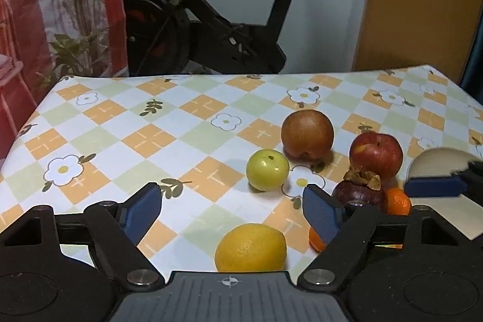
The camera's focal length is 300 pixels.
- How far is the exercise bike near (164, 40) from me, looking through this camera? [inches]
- 47.0in.
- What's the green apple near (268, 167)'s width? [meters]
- 0.046m.
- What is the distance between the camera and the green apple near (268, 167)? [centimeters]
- 30.4cm.
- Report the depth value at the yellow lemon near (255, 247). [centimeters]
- 21.1cm.
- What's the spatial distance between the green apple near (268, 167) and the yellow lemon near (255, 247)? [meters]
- 0.105m.
